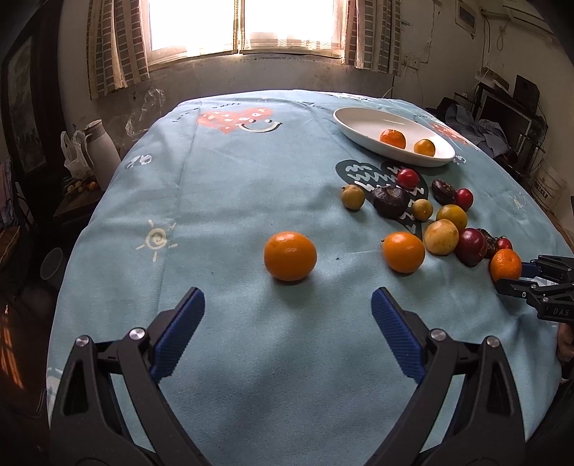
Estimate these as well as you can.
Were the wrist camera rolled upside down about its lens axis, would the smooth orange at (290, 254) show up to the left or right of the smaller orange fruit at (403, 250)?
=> right
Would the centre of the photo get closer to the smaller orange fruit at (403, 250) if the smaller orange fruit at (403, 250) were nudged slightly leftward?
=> yes
